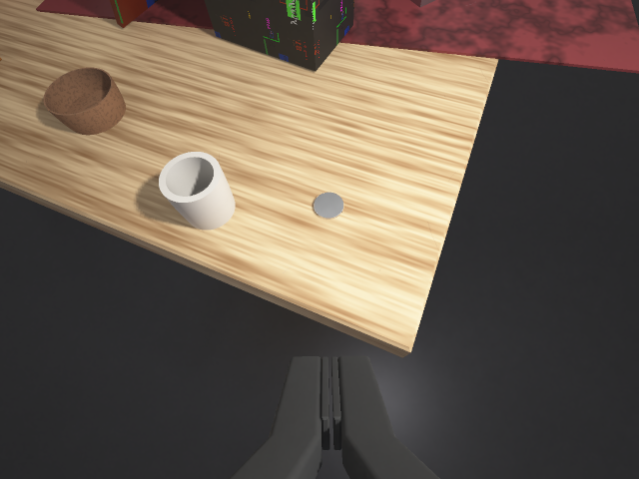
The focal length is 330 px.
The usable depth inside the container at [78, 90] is 0.018 m.
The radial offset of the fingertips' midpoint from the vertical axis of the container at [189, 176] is 0.131 m.
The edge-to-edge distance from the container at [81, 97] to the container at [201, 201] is 0.094 m.
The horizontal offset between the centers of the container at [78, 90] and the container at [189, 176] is 0.135 m.
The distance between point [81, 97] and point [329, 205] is 0.221 m.
